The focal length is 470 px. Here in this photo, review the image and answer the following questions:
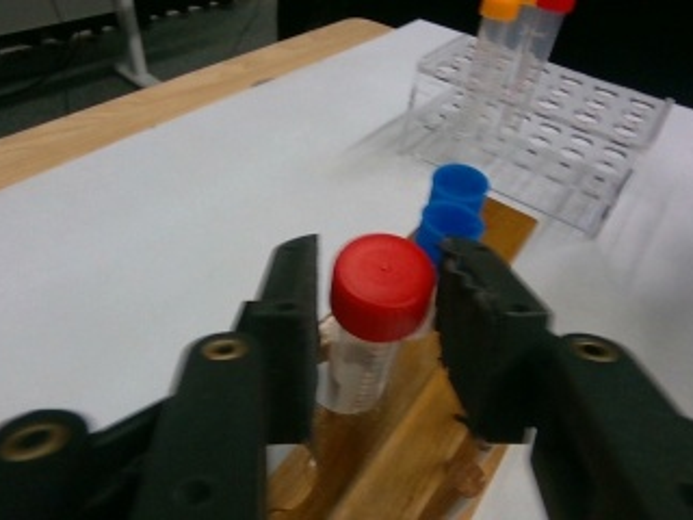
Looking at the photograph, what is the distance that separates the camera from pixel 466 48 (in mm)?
352

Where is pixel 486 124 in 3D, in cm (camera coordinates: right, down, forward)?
(9.5, -9.2, 32.3)

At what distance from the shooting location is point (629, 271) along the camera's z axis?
29.8 cm

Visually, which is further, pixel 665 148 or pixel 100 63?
pixel 100 63

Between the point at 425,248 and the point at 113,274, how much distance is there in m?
0.206

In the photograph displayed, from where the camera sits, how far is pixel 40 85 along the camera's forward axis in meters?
1.634

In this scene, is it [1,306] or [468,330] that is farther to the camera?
[1,306]

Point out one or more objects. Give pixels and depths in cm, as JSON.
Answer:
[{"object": "red-capped tube", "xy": [375, 315], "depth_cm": 8.2}]

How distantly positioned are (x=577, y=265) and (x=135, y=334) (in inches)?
10.25

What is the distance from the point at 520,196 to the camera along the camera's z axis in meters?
0.337

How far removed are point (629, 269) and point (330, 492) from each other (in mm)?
272

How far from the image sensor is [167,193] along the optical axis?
0.309m

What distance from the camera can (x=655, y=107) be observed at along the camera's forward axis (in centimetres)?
31.0

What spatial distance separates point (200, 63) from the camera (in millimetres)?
1865

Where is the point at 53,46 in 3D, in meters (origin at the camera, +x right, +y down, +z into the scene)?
(-1.182, -0.859, 1.853)

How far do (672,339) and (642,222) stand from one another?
107mm

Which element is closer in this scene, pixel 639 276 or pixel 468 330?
pixel 468 330

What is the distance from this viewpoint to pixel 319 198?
32.1 centimetres
